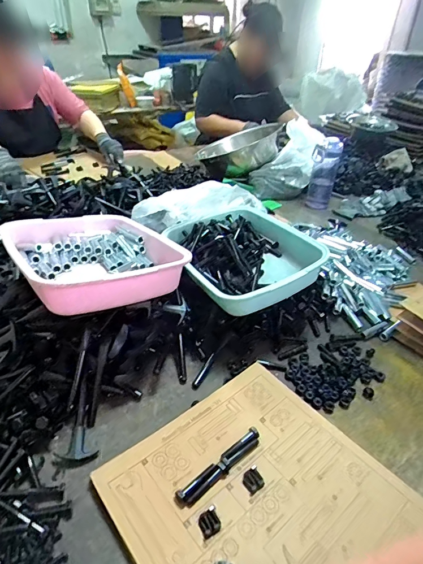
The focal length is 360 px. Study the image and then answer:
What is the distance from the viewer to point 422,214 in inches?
42.25

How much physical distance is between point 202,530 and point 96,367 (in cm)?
26.6

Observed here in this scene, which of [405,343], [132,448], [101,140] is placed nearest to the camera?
[132,448]

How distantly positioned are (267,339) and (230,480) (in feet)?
0.939

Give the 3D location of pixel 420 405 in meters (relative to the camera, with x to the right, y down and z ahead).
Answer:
(0.347, 0.205, 0.605)

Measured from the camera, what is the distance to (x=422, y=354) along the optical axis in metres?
0.688

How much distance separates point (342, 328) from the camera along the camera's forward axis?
2.470ft

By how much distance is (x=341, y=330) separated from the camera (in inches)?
29.60

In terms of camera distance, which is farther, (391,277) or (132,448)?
(391,277)

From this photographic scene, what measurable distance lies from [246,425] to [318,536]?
0.154 meters

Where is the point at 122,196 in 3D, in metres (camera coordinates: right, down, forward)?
(-0.268, -0.256, 1.094)

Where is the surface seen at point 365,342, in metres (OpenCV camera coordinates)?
(0.298, 0.117, 0.706)

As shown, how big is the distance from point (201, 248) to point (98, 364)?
30.9 centimetres

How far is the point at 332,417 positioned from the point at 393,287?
16.88 inches

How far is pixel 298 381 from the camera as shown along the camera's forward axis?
620 mm

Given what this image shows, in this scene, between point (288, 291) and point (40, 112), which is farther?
point (40, 112)

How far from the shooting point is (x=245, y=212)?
83.8 centimetres

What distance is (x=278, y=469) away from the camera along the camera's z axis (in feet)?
1.566

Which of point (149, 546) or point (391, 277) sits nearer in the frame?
point (149, 546)

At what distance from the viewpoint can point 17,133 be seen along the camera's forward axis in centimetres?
148.9

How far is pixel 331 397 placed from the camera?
0.594m

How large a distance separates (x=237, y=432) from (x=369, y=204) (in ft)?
3.593

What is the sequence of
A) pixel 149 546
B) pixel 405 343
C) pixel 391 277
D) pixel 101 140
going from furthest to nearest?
pixel 101 140 > pixel 391 277 > pixel 405 343 > pixel 149 546
